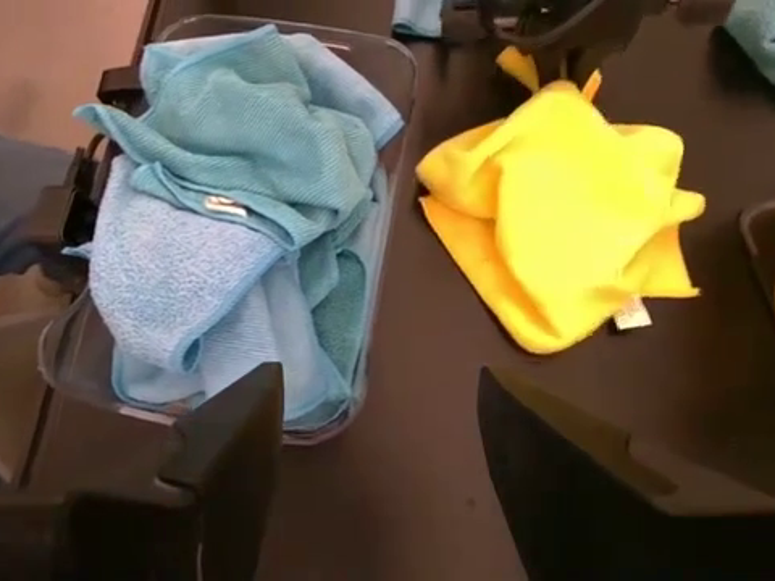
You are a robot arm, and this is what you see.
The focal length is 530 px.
Q: how far are the fingertips from the towel near (577, 242)? Use cm. Reply in plain English.
Approximately 30.5 cm.
